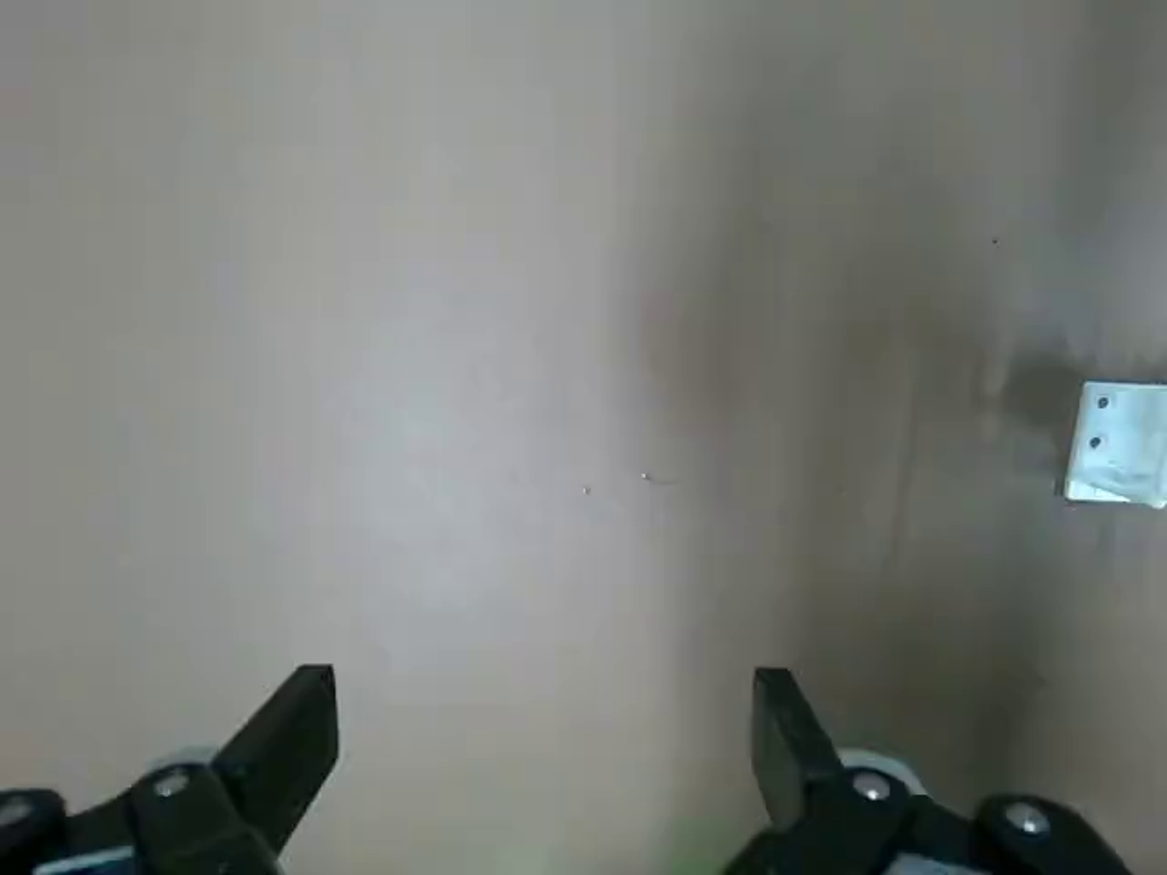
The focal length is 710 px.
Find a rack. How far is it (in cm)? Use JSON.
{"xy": [1120, 443], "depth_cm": 57.3}
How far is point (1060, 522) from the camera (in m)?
0.605
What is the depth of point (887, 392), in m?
0.579
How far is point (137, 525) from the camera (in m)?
0.598
